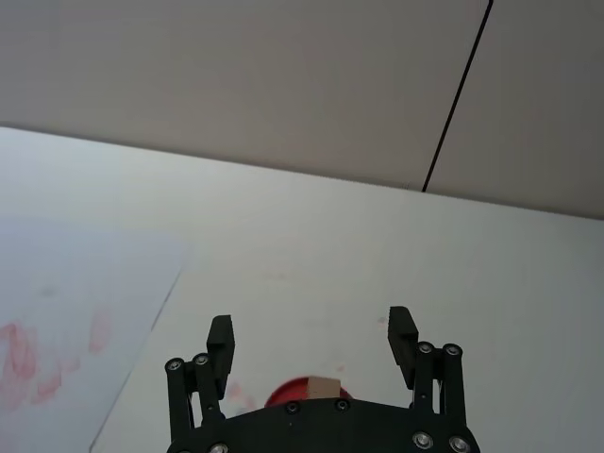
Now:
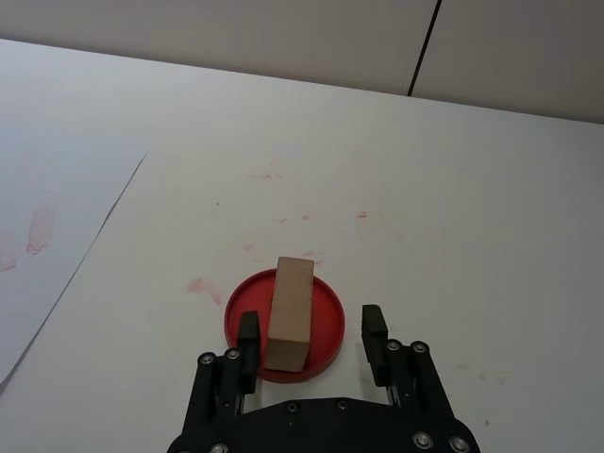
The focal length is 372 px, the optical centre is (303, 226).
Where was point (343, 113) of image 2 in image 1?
[364, 211]
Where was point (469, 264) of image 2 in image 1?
[482, 370]
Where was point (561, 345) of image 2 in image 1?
out of view
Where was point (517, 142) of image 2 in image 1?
[526, 240]
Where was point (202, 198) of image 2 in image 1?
[238, 300]
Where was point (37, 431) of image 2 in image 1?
out of view
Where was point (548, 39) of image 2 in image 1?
[550, 145]
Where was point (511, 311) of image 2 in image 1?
[523, 422]
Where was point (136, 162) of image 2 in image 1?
[181, 263]
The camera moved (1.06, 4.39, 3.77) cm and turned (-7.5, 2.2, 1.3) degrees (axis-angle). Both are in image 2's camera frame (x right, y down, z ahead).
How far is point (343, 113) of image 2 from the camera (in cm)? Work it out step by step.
In image 1: (364, 211)
Lens distortion: small
Without the rotation = (364, 211) rotated by (7.5, -2.2, -1.3) degrees = (349, 161)
Shift in y = 161 - 113 = 48 px
Pixels from centre = 161 - 226 = -65 px
Depth = (focal length * move down - pixels from centre * move ahead) / shift = (372 * 4.39 - (-65) * 3.77) / 48 = (1633.08 - (-245.05)) / 48 = 1878.13 / 48 = 39.1 cm
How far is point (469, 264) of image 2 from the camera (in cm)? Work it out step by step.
In image 1: (482, 370)
Lens distortion: small
Without the rotation = (482, 370) rotated by (7.5, -2.2, -1.3) degrees = (461, 311)
Shift in y = 311 - 264 = 47 px
Pixels from centre = 311 - 226 = 85 px
Depth = (focal length * move down - pixels from centre * move ahead) / shift = (372 * 4.39 - 85 * 3.77) / 47 = (1633.08 - 320.45) / 47 = 1312.63 / 47 = 27.9 cm
